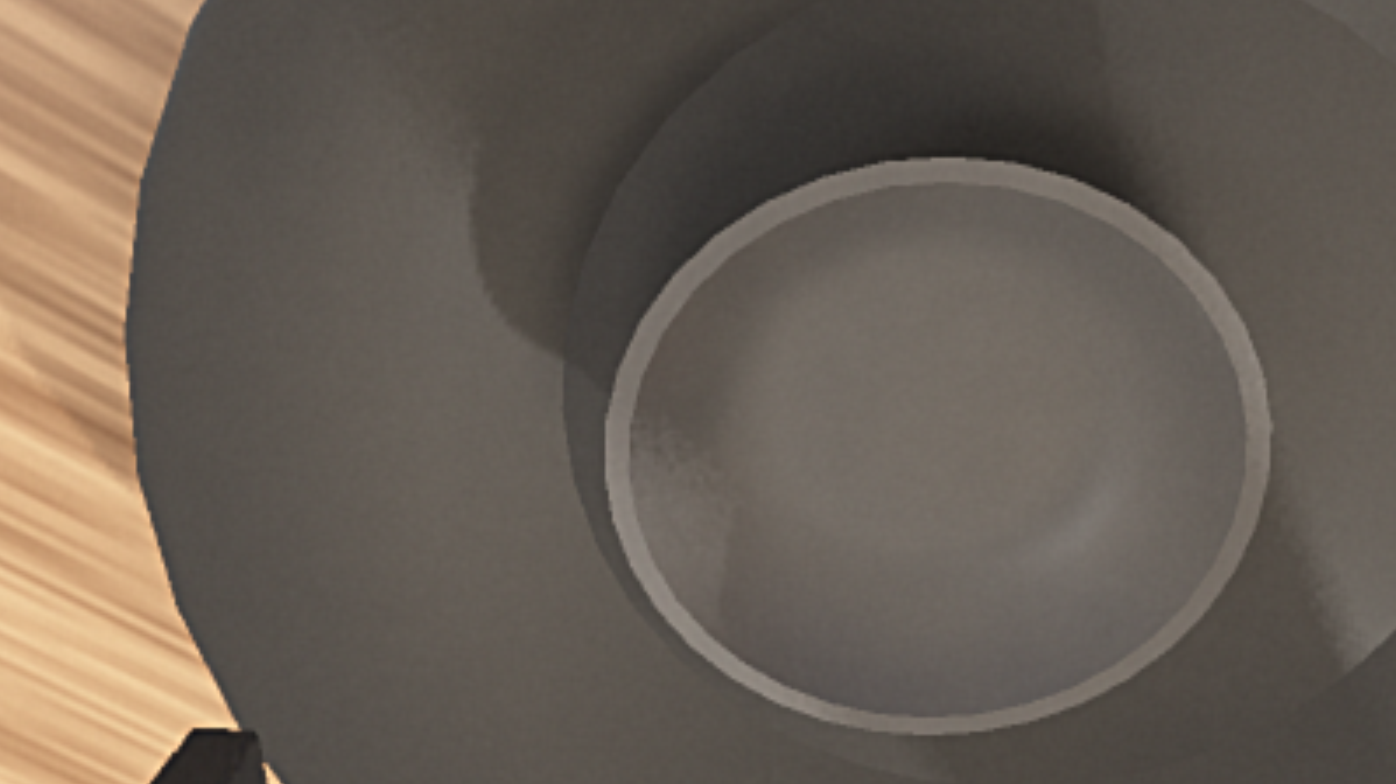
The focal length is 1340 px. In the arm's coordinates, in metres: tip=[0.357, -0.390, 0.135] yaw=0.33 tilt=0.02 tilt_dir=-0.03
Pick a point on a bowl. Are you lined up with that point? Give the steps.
Bowl: at (939, 446)
Spot straight below the gripper: (848, 362)
Offset right in the image ≈ 0.013 m
Offset up in the image ≈ -0.013 m
Image right, in the arm's axes = (cos(yaw), sin(yaw)) = (cos(0.33), sin(0.33)) = (0.946, 0.324)
Image up, in the arm's axes = (-sin(yaw), cos(yaw)) = (-0.324, 0.946)
Move = offset right × image right + offset up × image up = 0.013 × (0.946, 0.324) + (-0.013) × (-0.324, 0.946) = (0.017, -0.008) m
Target = tip + move = (0.357, -0.390) + (0.017, -0.008) = (0.374, -0.398) m
Distance to move = √(0.017² + (-0.008)²) = 0.019 m
Lined up (within 0.02 m)? 0.019 < 0.02, so yes
